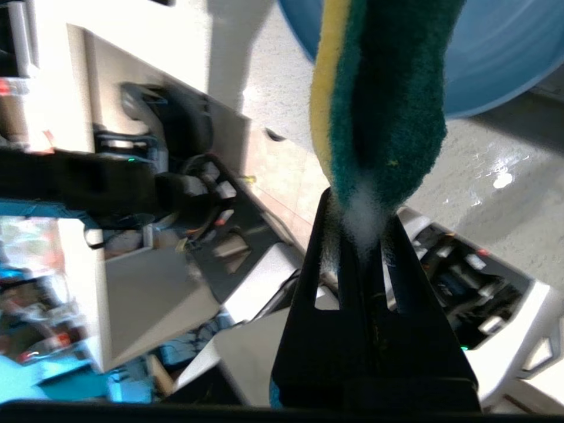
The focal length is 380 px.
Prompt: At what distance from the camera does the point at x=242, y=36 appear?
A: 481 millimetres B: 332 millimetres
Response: A

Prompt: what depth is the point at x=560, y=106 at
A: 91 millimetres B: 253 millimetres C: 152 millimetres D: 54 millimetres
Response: B

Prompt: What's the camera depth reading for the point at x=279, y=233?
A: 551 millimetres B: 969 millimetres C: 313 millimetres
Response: A

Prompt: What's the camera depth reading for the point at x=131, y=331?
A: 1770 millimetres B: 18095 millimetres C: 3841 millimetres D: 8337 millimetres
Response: A

